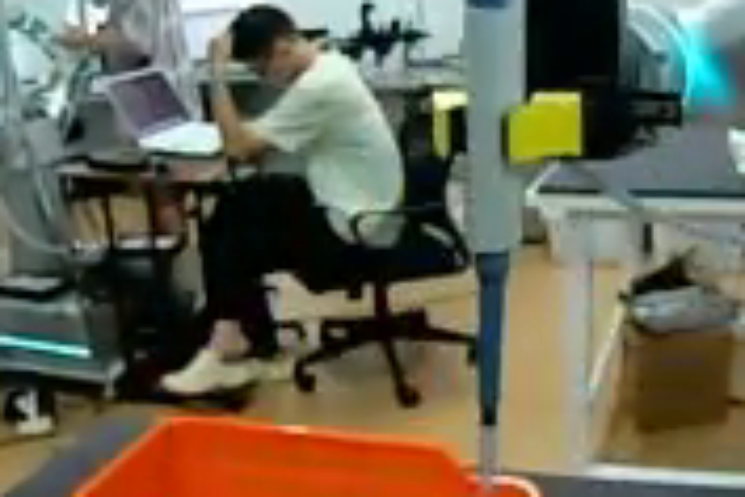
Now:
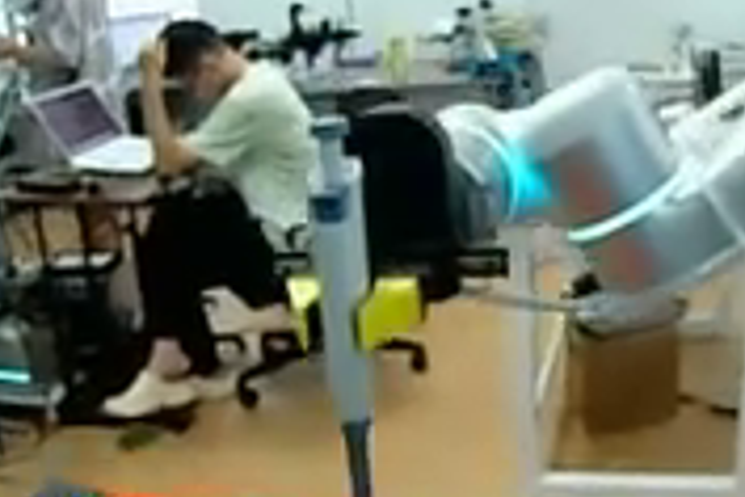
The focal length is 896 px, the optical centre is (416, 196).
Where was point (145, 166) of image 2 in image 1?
[213, 149]
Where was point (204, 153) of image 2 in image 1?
[273, 137]
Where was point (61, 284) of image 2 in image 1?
[125, 264]
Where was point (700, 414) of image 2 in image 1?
out of view
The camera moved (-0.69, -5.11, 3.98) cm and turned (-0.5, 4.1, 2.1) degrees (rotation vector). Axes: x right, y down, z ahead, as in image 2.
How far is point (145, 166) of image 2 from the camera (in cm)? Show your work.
In image 1: (213, 149)
Lens distortion: too large to triangulate
Depth by eye ≈ 248.9 cm
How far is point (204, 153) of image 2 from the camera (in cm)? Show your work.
In image 1: (273, 137)
Lens distortion: small
Without the rotation = (273, 137) rotated by (0.5, -4.1, -2.1) degrees = (204, 135)
Parallax in y = 135 - 153 = -18 px
Pixels from centre = 135 - 196 = -61 px
Depth = (focal length × move down - pixels from centre × move ahead) / parallax = (896 × (-5.11) - (-61) × 3.98) / (-18) = (-4578.56 - (-242.78)) / (-18) = -4335.78 / (-18) = 240.9 cm
